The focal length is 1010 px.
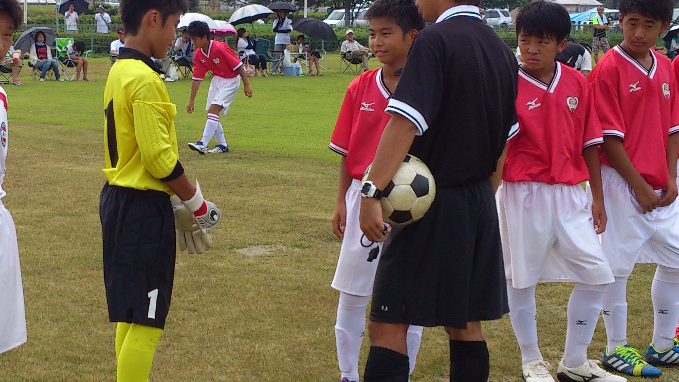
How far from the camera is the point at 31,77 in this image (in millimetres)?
31340

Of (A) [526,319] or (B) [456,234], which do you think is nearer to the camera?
(B) [456,234]

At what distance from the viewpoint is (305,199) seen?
11.1 metres

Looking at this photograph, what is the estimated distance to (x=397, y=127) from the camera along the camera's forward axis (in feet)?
13.0

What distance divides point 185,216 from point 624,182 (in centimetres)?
281

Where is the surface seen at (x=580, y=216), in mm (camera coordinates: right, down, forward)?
(1262, 132, 5604)

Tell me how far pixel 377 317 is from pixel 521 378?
1.92 metres

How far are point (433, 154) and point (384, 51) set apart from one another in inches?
41.4

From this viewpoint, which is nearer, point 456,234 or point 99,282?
point 456,234

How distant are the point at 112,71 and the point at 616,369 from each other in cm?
342

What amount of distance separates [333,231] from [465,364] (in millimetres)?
1363

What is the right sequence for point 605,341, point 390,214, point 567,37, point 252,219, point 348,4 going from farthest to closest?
point 348,4 → point 252,219 → point 605,341 → point 567,37 → point 390,214

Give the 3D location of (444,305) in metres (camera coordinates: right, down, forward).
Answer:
(0.41, 0.46, 4.17)

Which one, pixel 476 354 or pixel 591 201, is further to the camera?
pixel 591 201

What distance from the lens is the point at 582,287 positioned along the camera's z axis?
5.70 metres

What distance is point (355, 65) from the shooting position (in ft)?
121

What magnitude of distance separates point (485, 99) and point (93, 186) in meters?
8.01

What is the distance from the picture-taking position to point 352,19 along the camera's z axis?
181 feet

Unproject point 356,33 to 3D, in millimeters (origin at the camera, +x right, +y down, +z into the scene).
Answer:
(629, -6434, 41393)

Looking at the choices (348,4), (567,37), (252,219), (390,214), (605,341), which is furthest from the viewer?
(348,4)

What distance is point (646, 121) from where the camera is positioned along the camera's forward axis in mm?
5900

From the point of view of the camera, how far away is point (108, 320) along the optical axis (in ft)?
20.6

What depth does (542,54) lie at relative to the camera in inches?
218
